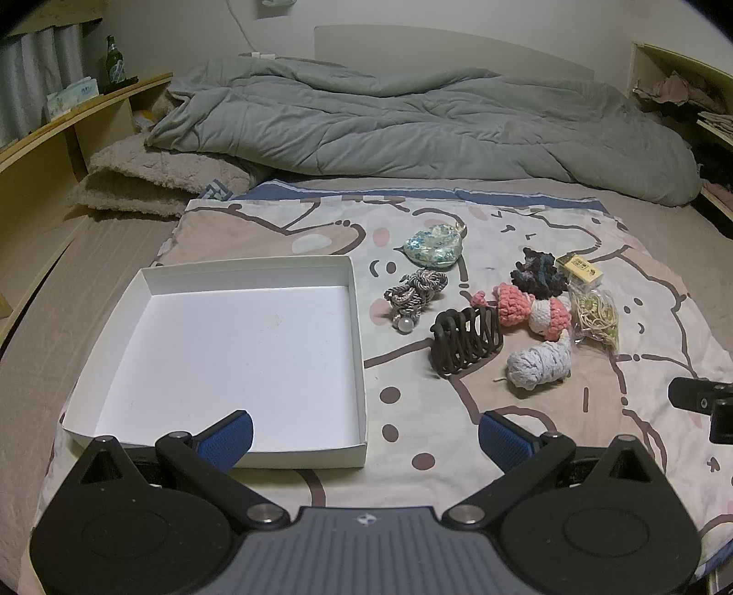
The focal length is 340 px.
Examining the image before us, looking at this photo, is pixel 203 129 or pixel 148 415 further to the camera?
pixel 203 129

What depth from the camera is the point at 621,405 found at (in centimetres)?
31.5

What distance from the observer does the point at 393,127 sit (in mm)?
720

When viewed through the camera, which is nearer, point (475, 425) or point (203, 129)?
point (475, 425)

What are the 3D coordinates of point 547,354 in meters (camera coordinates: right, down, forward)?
(0.192, 0.021, 0.326)

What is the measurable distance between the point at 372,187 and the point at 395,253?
282 mm

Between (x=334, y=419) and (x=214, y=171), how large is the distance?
1.997 ft

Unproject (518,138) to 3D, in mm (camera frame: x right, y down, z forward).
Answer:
(397, -508, 720)

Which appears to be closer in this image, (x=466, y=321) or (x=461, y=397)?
(x=461, y=397)

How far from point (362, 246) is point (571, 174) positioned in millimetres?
696

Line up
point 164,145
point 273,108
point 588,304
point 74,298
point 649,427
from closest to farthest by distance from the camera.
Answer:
1. point 649,427
2. point 588,304
3. point 74,298
4. point 164,145
5. point 273,108

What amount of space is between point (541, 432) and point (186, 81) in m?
1.078

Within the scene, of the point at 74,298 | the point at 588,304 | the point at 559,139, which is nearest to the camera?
the point at 588,304

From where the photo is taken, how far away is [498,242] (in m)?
0.535

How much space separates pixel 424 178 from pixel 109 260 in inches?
28.06

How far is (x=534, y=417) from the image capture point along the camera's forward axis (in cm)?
31.5

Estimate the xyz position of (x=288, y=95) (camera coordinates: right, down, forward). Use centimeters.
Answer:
(-20.1, -62.3, 71.9)

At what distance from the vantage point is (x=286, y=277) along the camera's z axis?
17.52 inches

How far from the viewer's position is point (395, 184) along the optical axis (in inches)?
28.03

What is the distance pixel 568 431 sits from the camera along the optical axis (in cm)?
30.1

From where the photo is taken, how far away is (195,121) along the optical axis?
0.549m

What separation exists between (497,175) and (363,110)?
384 millimetres

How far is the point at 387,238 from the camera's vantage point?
0.530 m
